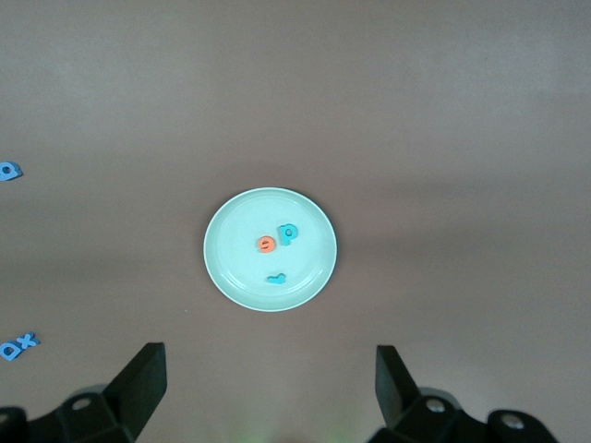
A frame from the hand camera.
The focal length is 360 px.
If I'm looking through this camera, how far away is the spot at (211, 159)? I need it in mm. about 518mm
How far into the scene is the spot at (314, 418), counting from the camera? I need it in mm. about 655mm
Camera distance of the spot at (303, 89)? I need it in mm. about 496mm
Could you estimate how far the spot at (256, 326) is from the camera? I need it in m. about 0.597m
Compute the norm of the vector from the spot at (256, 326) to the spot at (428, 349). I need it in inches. about 12.0in
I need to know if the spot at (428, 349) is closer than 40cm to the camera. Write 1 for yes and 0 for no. 0
